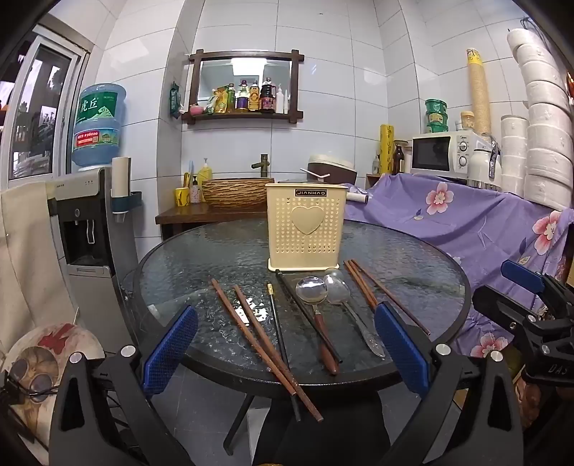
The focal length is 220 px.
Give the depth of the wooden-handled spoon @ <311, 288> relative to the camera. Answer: About 30.4 centimetres.
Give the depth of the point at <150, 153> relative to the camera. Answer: About 85.6 centimetres.
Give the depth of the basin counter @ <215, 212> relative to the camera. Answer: About 96.9 centimetres.
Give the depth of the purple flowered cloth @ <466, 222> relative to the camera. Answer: About 62.0 centimetres.
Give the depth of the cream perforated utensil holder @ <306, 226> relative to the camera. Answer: About 37.8 centimetres.
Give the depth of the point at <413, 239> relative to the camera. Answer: About 62.4 centimetres.
